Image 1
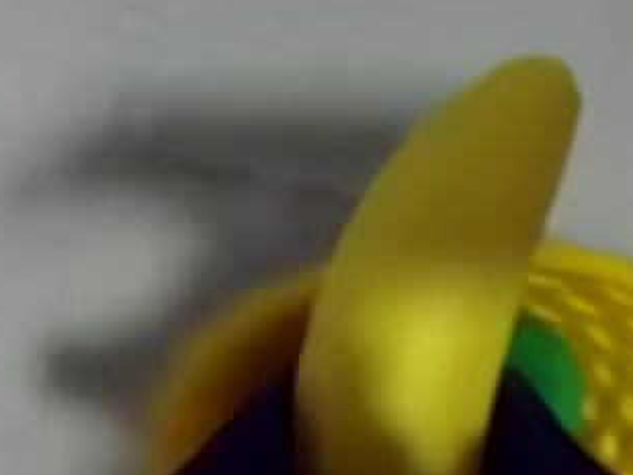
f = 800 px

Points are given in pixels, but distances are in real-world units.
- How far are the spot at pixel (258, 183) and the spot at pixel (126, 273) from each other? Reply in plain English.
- That's roughly 61 millimeters.
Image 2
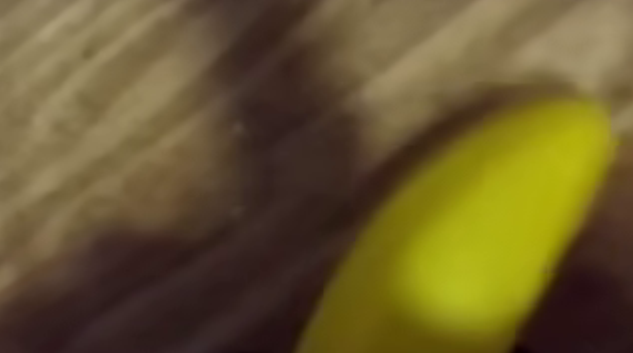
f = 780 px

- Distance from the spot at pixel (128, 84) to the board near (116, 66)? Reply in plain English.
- My estimate is 4 millimeters.
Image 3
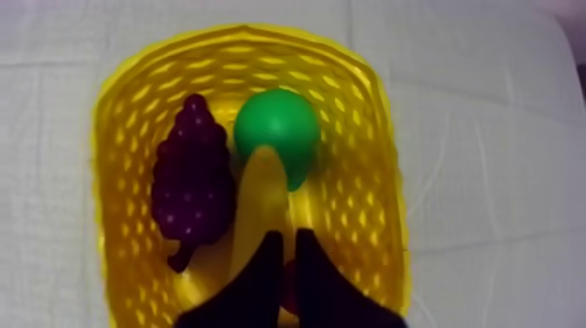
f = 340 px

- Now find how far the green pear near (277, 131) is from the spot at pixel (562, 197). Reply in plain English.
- roughly 413 millimeters
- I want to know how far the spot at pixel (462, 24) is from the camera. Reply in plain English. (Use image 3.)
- The spot at pixel (462, 24) sits about 370 millimeters away.
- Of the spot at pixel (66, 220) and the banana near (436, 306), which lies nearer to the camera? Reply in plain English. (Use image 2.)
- It's the banana near (436, 306).
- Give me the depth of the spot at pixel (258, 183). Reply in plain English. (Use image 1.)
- 302 millimeters, roughly.
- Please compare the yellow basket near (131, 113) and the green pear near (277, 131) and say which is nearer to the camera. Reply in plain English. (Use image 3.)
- That's the yellow basket.
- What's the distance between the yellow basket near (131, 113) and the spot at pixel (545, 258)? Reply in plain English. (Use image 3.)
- Around 478 millimeters, point to point.
